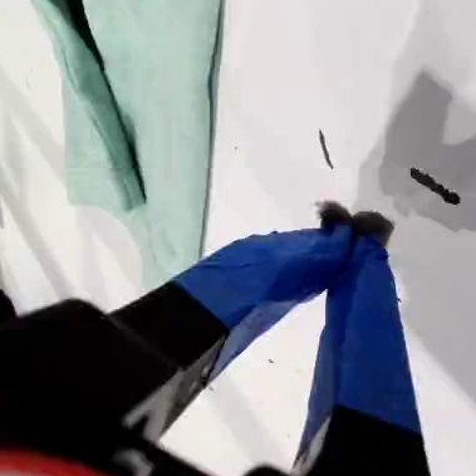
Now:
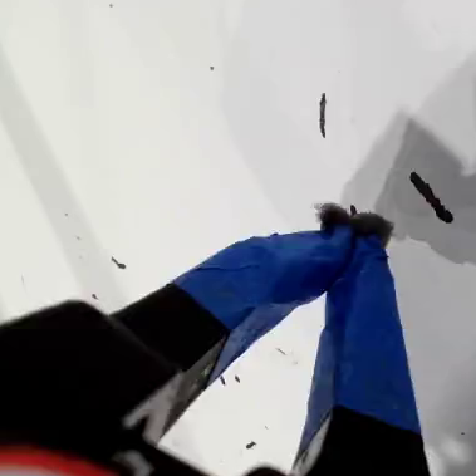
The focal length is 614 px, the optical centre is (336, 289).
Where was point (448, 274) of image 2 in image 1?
[464, 249]
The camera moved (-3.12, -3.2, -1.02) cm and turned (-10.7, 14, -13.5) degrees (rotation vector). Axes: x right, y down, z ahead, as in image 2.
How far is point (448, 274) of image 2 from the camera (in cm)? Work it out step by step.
Match in image 1: (464, 249)
Lens distortion: small
With the camera's turn undone = (464, 249) rotated by (10.7, -14, 13.5) degrees = (334, 148)
Parallax in y = 148 - 274 = -126 px
Pixels from centre = 148 - 289 = -141 px
Depth = (focal length × move down - pixels from centre × move ahead) / parallax = (614 × (-3.2) - (-141) × (-1.02)) / (-126) = (-1964.8 - 143.82) / (-126) = -2108.62 / (-126) = 16.7 cm
